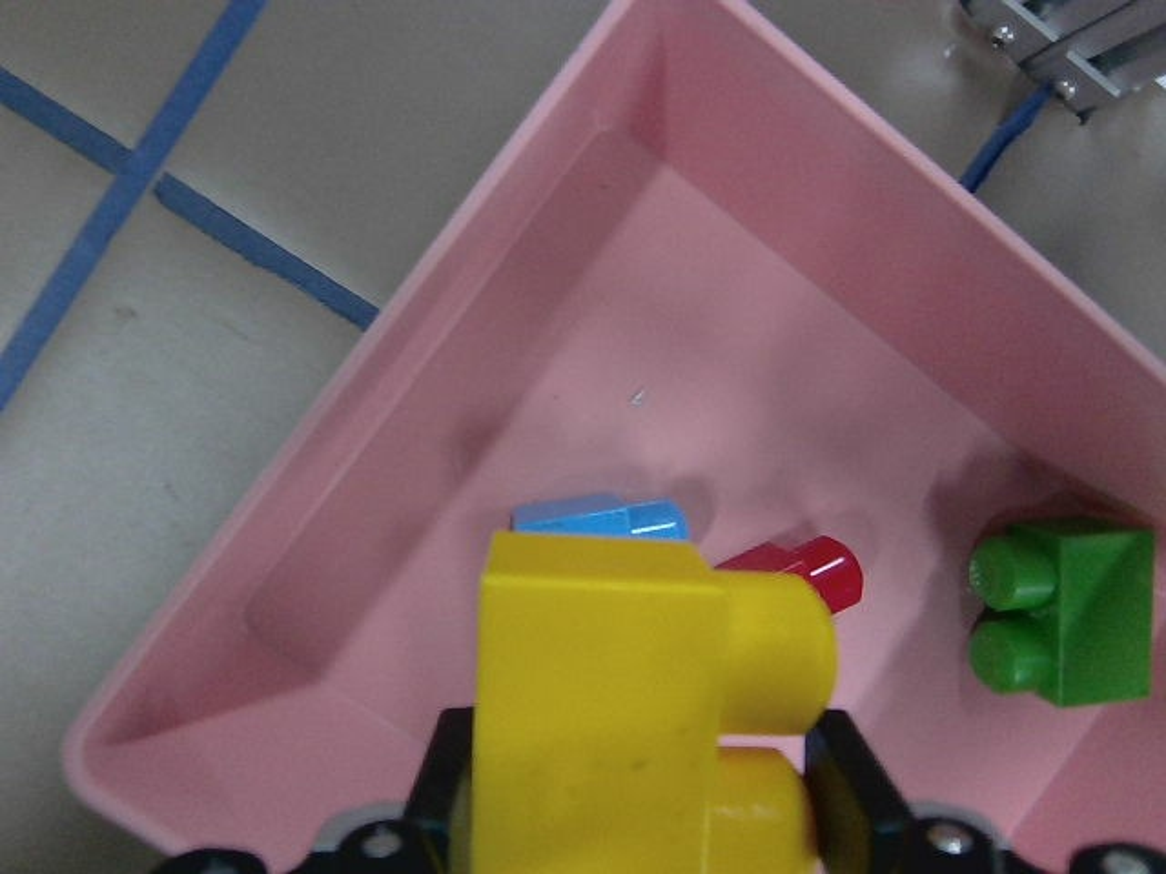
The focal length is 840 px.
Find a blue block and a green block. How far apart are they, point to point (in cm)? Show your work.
Blue block: pixel (593, 514), depth ≈ 27.8 cm
Green block: pixel (1063, 636), depth ≈ 30.2 cm
Offset in the image plane ≈ 17.5 cm
Depth offset = 30.2 - 27.8 = 2.4 cm
Total distance = √(offset in the image plane² + depth offset²) = √(17.5² + 2.4²) = 17.7 cm
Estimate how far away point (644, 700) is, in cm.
12.8
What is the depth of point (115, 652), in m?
0.30
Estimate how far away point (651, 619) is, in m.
0.13
